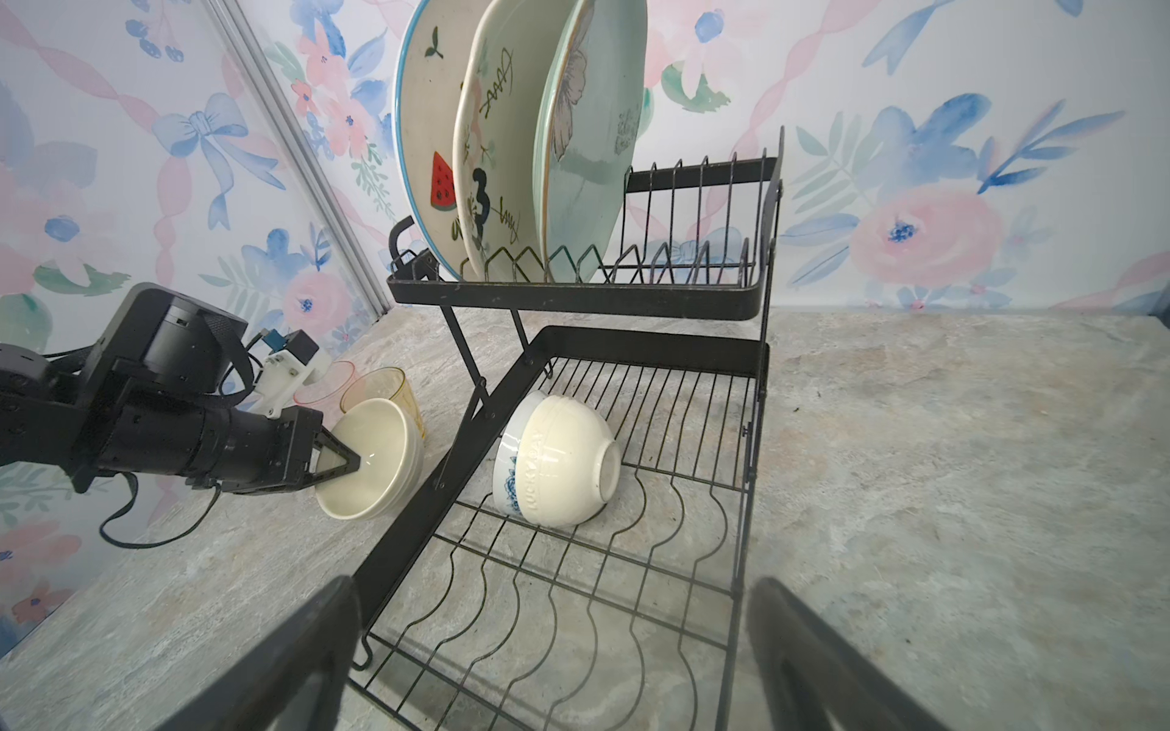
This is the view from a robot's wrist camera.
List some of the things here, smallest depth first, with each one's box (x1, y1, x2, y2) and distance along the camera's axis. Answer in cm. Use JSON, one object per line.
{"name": "large ceramic plate", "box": [451, 0, 575, 282], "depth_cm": 24.8}
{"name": "large ceramic plate", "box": [393, 0, 490, 276], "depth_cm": 25.4}
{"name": "large ceramic plate", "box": [533, 0, 647, 282], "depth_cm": 28.9}
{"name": "black metal dish rack", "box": [350, 132, 783, 729], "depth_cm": 36.2}
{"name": "yellow cup", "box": [340, 367, 426, 438], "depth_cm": 54.2}

